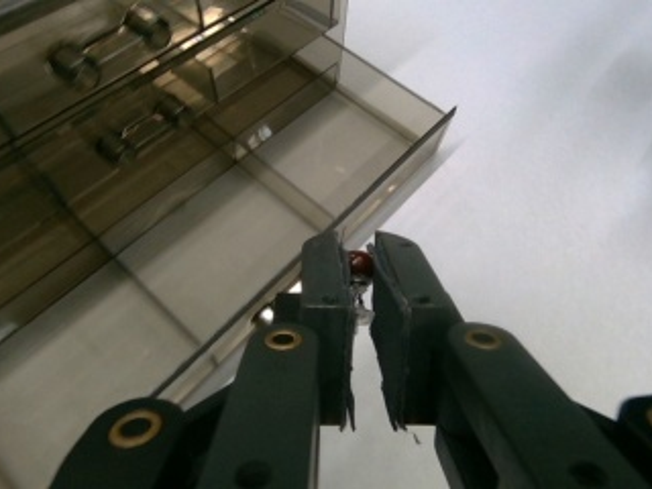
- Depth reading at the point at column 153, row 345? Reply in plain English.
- The camera's distance to the point at column 153, row 345 comes out to 7 inches.
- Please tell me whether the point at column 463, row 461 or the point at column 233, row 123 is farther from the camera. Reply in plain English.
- Of the point at column 463, row 461 and the point at column 233, row 123, the more remote from the camera is the point at column 233, row 123.
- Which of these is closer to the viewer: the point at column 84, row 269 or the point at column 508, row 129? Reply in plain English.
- For the point at column 84, row 269 versus the point at column 508, row 129, closer to the camera is the point at column 84, row 269.
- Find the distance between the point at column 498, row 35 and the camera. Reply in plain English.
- Measured from the camera, the point at column 498, row 35 is 11 inches away.
